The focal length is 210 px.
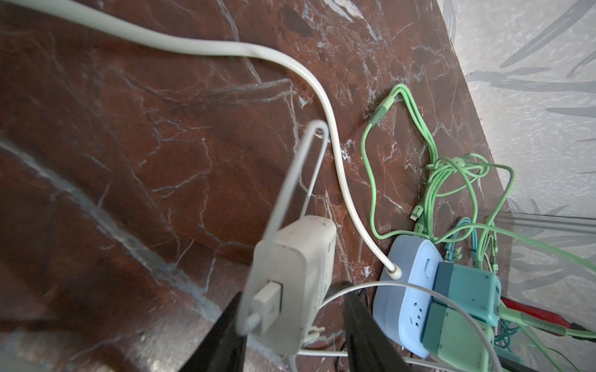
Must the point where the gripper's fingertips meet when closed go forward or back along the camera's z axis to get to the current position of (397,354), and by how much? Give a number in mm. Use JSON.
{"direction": "back", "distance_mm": 33}

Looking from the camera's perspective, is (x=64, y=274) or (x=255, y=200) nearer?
(x=64, y=274)

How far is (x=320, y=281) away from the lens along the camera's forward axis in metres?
0.098

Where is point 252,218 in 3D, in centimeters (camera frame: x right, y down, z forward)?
(-2.7, 1.9, 12.9)

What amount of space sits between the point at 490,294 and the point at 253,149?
0.768ft

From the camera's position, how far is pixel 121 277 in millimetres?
92

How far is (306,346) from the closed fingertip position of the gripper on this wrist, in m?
0.087

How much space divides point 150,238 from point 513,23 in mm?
519

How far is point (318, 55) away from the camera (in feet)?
0.528

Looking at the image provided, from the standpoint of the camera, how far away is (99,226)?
8.7 cm

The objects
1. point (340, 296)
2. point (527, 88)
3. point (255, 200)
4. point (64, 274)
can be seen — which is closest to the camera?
point (64, 274)

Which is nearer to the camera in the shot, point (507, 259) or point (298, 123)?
point (298, 123)

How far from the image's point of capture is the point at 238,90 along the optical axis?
0.123m

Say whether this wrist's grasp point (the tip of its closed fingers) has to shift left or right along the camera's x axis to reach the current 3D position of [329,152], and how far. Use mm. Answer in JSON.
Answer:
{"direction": "right", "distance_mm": 27}

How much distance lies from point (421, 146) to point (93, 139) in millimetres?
307

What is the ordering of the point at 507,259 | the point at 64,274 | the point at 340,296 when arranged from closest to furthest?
the point at 64,274 → the point at 340,296 → the point at 507,259

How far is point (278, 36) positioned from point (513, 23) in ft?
1.339

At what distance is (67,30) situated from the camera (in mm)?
82

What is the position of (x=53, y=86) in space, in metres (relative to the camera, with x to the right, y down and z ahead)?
(-0.093, -0.035, 0.079)

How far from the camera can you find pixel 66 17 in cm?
7.6

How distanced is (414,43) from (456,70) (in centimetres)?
14.9

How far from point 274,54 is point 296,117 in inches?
1.52

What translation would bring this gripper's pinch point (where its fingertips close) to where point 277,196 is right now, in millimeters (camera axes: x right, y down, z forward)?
(-12, -44, 46)

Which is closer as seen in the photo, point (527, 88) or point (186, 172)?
point (186, 172)

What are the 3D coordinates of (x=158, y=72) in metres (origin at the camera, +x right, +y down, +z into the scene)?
(-0.066, -0.050, 0.099)

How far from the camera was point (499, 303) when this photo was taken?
192 millimetres

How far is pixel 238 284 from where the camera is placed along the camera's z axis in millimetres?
124
